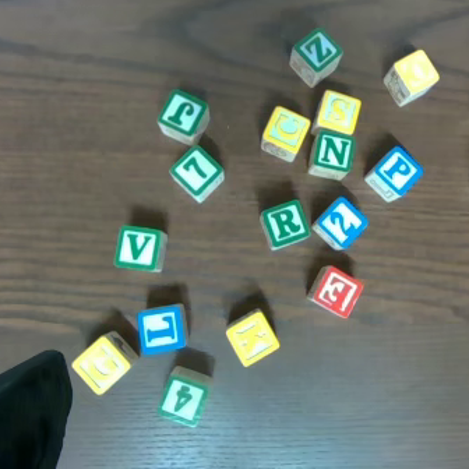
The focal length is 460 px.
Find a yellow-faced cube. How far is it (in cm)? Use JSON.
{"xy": [105, 362], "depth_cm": 31.8}
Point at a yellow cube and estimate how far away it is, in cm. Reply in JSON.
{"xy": [250, 334], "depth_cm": 33.0}
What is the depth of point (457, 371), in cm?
37.2
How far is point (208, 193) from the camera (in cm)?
35.6
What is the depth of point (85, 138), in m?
0.366
